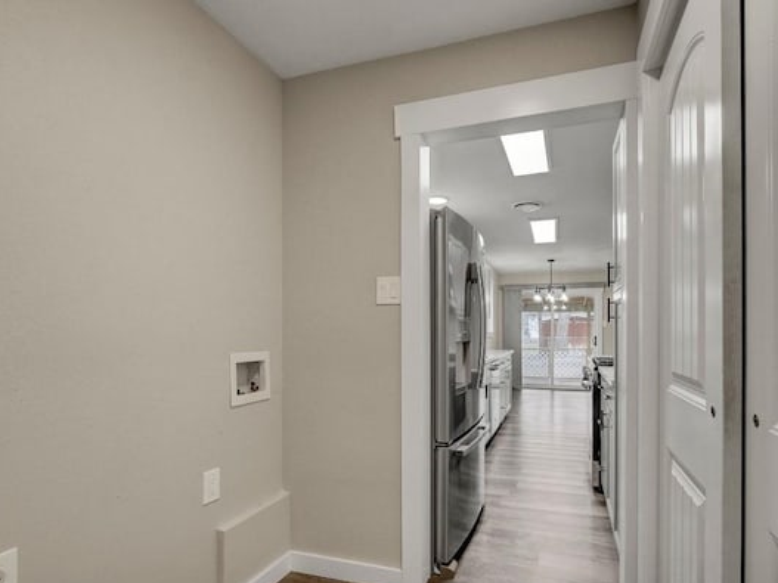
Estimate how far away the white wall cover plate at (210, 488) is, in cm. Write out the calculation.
Endpoints: (211, 468), (211, 503)
True size ≈ 14.0 cm
Apparent size = 503 - 468 = 35 px
Focal length ≈ 440 px
Depth = focal length * true size / apparent size = 440 * 14.0 / 35 = 176.0 cm
